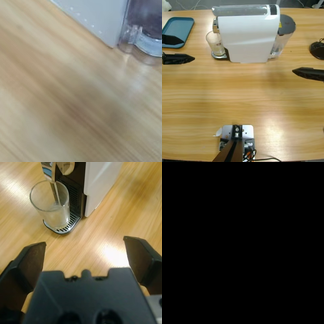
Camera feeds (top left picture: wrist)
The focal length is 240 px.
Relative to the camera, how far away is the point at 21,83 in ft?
1.003

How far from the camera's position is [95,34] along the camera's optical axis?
317mm

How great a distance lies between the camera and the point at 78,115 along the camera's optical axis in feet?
0.951

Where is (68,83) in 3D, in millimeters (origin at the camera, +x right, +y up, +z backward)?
(-16, -3, -304)

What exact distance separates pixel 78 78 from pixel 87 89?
1.9 cm

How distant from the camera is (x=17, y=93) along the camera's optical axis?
0.989 feet

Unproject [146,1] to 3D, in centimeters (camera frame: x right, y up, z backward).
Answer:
(5.5, 6.6, -21.1)

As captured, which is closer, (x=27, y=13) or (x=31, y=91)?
(x=31, y=91)

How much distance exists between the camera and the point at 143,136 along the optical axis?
0.914ft

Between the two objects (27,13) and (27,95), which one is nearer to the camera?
(27,95)

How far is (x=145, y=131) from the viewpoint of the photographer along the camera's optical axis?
0.281 metres

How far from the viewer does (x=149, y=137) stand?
27.8 cm

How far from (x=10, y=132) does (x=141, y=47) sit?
0.603 feet

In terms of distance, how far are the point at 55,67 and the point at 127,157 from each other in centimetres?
14.2

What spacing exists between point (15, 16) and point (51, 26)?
51mm

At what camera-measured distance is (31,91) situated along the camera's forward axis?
0.989 ft

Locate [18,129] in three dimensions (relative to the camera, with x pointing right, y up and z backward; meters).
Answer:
(-0.075, -0.058, -0.287)

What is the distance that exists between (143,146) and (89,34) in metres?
0.158

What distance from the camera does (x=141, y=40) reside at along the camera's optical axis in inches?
10.55

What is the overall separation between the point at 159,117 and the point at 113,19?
125mm
